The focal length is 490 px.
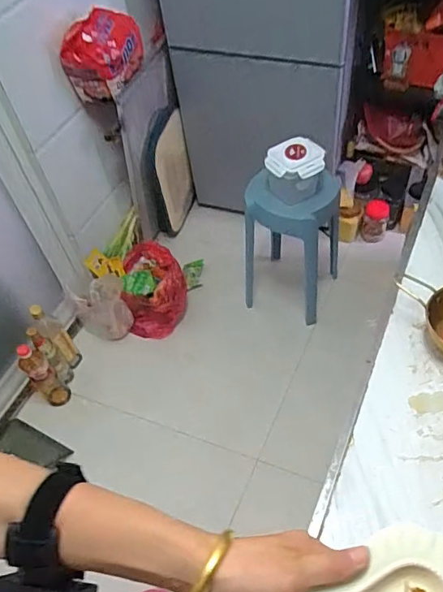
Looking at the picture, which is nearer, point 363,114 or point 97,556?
point 97,556

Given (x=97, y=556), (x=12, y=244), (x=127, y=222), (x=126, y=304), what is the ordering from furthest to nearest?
(x=127, y=222) → (x=126, y=304) → (x=12, y=244) → (x=97, y=556)

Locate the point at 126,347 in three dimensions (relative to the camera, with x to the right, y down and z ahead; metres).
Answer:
(-0.349, 0.202, 1.843)

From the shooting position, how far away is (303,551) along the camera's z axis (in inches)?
12.28

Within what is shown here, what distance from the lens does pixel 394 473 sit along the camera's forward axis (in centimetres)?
61.3

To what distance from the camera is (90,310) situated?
5.539 feet

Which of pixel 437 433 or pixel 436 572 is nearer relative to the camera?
pixel 436 572

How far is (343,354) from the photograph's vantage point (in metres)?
1.62

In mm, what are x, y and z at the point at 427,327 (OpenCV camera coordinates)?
(339, 54, 773)

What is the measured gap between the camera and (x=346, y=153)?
1989 mm

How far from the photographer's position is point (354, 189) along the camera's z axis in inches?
78.52

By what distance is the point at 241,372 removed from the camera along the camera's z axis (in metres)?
1.82

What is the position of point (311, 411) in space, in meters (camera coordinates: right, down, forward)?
(0.309, 0.395, 1.592)

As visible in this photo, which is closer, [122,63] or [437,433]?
[437,433]

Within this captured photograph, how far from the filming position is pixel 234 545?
316 mm

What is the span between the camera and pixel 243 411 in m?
1.83

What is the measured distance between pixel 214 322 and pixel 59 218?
0.64 m

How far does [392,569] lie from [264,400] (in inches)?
58.78

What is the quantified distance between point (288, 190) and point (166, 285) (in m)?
0.52

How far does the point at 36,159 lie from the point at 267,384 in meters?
1.04

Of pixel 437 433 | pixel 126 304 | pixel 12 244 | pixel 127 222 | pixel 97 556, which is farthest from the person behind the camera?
pixel 127 222

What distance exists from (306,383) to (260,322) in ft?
1.07

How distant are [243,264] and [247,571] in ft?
5.54
